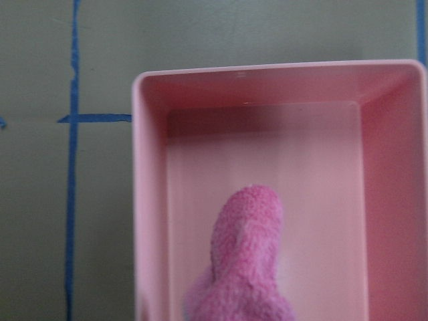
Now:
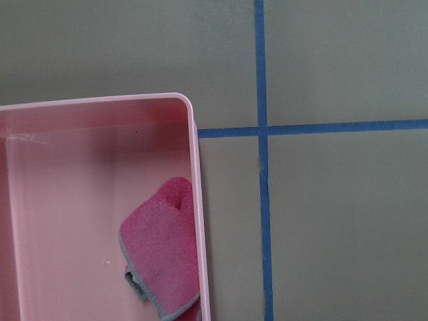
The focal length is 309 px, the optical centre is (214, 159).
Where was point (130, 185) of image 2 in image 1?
[294, 163]
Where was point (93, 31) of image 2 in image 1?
[258, 11]
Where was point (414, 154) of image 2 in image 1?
out of view
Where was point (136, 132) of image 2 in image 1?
[300, 110]
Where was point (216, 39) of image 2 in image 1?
[380, 25]
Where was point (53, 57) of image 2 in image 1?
[216, 33]
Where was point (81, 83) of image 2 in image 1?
[244, 60]
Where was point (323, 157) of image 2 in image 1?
out of view
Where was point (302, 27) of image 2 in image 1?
out of view
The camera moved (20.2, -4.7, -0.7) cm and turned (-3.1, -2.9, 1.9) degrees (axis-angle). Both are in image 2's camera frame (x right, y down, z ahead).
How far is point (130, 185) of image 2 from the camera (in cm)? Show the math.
In image 1: (294, 163)
Lens distortion: small
Corrected for the turn = (294, 163) rotated by (3.1, 2.9, -1.9) degrees = (311, 143)
Disparity in x = 311 - 130 = 181 px
Pixels from centre = 311 - 214 = 97 px
Depth = (focal length * move right - pixels from centre * move ahead) / disparity = (309 * 20.2 - 97 * (-0.7)) / 181 = (6241.8 - (-67.9)) / 181 = 6309.7 / 181 = 34.9 cm
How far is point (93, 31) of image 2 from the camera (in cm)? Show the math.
In image 1: (258, 11)
Lens distortion: small
Corrected for the turn = (258, 11) rotated by (3.1, 2.9, -1.9) degrees = (270, -13)
Disparity in x = 270 - 93 = 177 px
Pixels from centre = 270 - 214 = 56 px
Depth = (focal length * move right - pixels from centre * move ahead) / disparity = (309 * 20.2 - 56 * (-0.7)) / 177 = (6241.8 - (-39.2)) / 177 = 6281 / 177 = 35.5 cm
